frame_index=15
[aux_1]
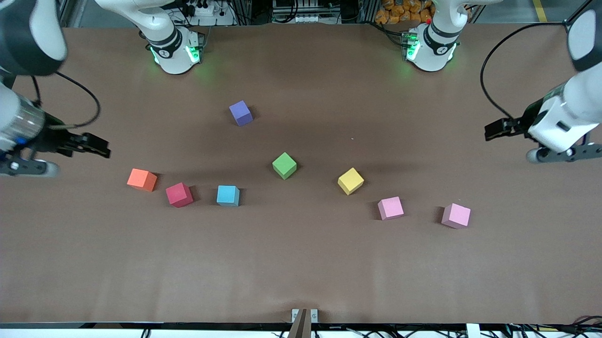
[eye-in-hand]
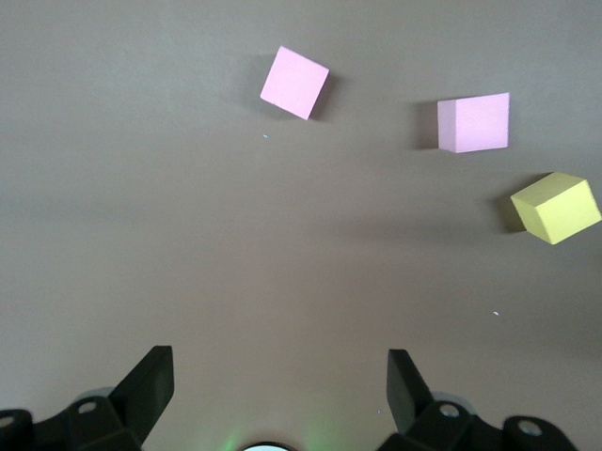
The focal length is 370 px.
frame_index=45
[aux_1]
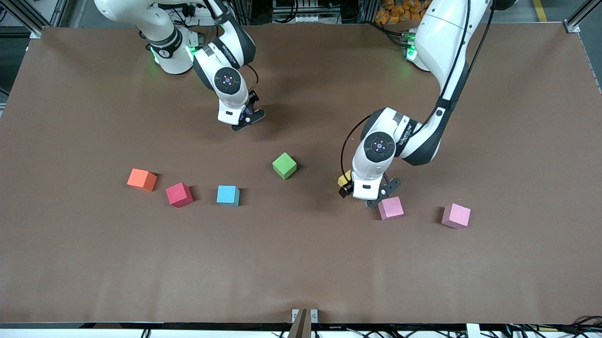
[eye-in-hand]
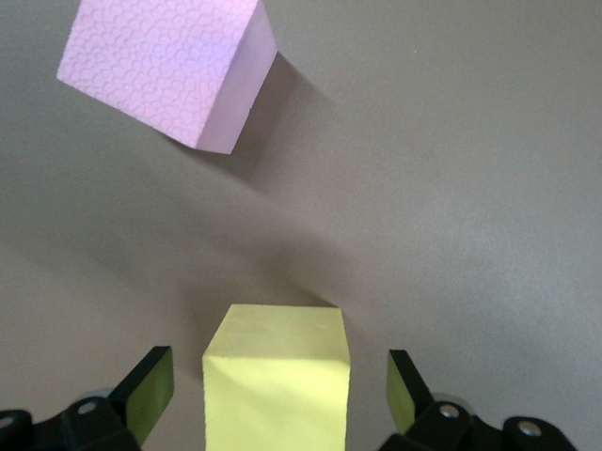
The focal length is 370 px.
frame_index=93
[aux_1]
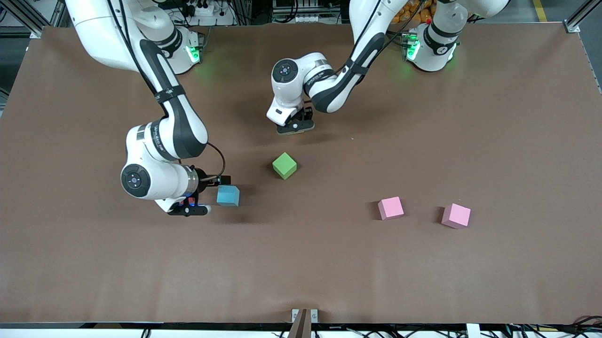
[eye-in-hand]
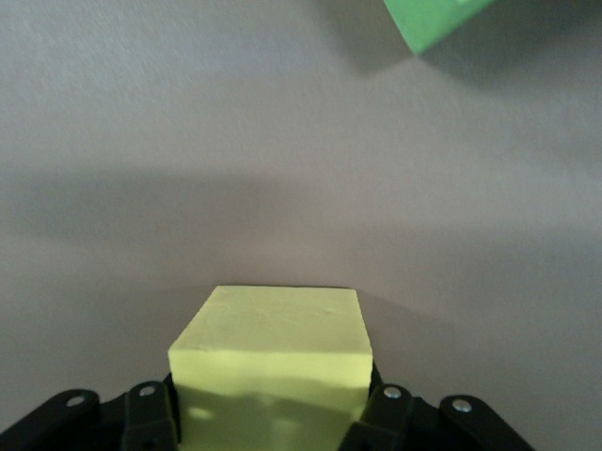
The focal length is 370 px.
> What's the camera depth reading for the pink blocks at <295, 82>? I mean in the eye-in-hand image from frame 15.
approx. 15.9 inches
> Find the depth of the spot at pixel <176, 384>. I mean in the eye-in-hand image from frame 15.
approx. 24.5 inches
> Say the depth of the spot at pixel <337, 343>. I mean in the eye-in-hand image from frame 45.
approx. 6.7 inches
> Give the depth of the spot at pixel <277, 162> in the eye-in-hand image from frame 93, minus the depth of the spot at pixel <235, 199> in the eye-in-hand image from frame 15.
-14.2 inches
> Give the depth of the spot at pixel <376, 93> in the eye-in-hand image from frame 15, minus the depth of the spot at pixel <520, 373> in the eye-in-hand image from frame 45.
9.9 inches
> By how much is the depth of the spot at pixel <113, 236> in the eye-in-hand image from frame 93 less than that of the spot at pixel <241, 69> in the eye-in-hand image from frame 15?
11.7 inches
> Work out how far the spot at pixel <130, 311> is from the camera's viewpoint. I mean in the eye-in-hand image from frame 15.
approx. 22.8 inches
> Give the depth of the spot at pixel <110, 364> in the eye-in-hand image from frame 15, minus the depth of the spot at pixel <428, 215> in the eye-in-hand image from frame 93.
18.0 inches
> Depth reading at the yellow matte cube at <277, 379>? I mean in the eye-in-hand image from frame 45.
approx. 6.1 inches
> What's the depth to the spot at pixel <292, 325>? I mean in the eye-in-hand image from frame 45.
approx. 7.4 inches
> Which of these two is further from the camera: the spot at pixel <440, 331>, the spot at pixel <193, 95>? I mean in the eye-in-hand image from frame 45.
the spot at pixel <440, 331>
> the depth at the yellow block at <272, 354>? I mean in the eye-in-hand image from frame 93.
approx. 4.4 inches
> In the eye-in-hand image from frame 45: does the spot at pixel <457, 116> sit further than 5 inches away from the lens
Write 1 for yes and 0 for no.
1
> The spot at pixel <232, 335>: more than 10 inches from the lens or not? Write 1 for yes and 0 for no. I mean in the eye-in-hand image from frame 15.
1
